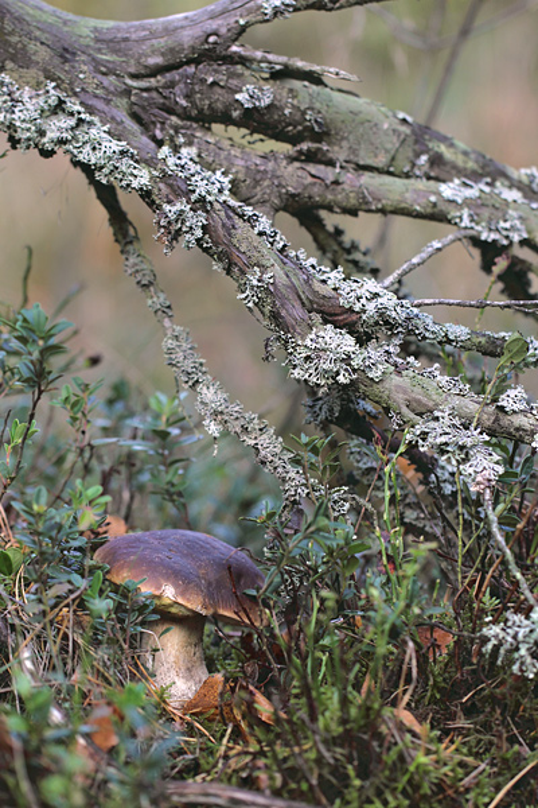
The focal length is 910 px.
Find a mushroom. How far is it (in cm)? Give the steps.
Position in the image: (183, 595)
Edges: (167, 531), (203, 680)
Size in the image = √((203 - 167)² + (680 - 531)²) = 153 px
Actual size ≈ 9.7 cm
Depth = focal length × actual size / size in the image = 910 × 9.7 / 153 = 57.7 cm
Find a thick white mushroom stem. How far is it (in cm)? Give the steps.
Position in the image: (176, 656)
Edges: (175, 618), (180, 704)
Size in the image = √((180 - 175)² + (704 - 618)²) = 86 px
Actual size ≈ 5.6 cm
Depth = focal length × actual size / size in the image = 910 × 5.6 / 86 = 59.3 cm
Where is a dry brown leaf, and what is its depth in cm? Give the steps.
Position in the image: (207, 698)
Edges: (193, 714), (223, 676)
Size in the image = √((223 - 193)² + (714 - 676)²) = 48 px
Actual size ≈ 2.9 cm
Depth = focal length × actual size / size in the image = 910 × 2.9 / 48 = 55.0 cm
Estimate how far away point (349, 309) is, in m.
0.58
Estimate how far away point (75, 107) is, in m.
0.62
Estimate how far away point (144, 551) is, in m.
0.57
